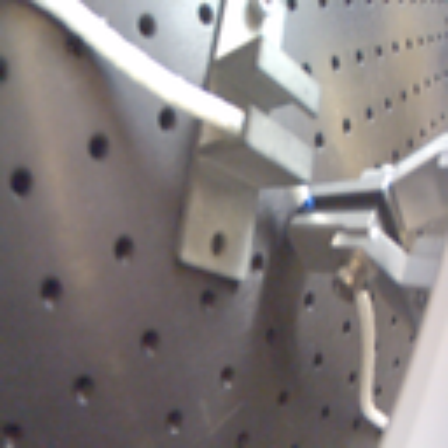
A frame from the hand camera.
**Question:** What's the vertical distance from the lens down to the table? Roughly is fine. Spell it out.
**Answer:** Ten centimetres.

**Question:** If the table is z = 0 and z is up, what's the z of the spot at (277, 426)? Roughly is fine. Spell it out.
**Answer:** Zero centimetres.

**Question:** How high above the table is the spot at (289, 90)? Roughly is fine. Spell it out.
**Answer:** Three centimetres.

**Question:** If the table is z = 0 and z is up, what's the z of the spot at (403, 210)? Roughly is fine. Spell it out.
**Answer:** Five centimetres.

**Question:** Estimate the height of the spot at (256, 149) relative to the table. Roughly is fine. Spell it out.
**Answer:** Three centimetres.

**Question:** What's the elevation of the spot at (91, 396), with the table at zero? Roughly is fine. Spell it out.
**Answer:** Zero centimetres.

